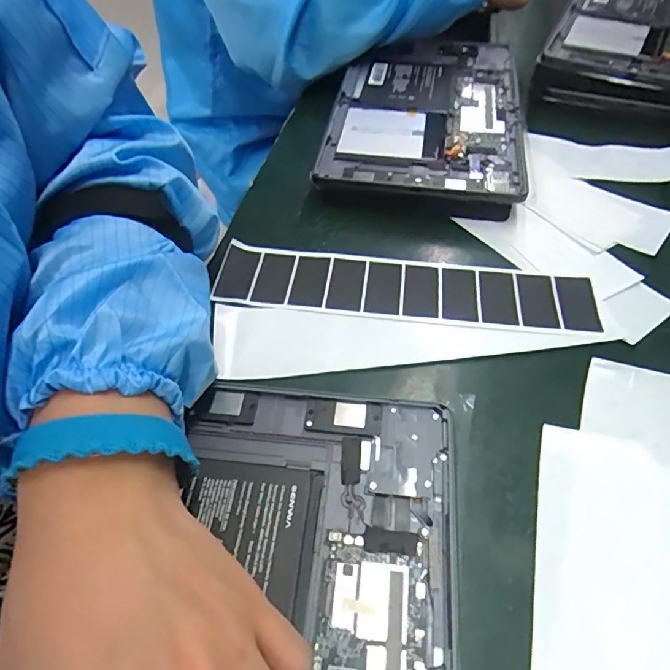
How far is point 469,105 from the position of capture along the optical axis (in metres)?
0.457

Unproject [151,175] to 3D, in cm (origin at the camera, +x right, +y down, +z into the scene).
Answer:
(-10.1, -8.8, 26.7)

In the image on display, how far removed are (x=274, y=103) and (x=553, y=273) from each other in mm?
572

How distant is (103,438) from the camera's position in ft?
0.594

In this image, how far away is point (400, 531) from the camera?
223 millimetres

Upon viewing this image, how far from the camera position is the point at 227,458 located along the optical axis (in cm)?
24.8

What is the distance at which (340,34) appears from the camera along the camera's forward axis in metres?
0.475

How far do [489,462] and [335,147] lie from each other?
28.5cm

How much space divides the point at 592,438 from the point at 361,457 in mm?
129

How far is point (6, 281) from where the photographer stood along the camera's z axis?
0.646ft

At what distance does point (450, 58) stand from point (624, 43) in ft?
0.554

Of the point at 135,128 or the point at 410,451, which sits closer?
the point at 410,451

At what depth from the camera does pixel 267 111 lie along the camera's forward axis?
0.769 meters

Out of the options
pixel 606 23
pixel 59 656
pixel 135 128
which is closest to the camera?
pixel 59 656

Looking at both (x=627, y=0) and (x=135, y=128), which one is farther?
(x=627, y=0)

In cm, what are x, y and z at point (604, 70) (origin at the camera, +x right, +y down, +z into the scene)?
(25.2, -24.7, 45.2)

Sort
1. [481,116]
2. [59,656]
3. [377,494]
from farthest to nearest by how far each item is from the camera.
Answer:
[481,116] → [377,494] → [59,656]

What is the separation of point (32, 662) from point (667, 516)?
0.278 meters

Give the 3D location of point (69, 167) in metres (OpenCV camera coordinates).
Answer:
(-0.138, -0.087, 0.251)

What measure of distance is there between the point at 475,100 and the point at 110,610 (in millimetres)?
486

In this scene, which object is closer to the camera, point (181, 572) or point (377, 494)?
point (181, 572)

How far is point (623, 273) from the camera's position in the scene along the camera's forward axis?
0.351 meters

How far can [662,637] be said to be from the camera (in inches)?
8.67
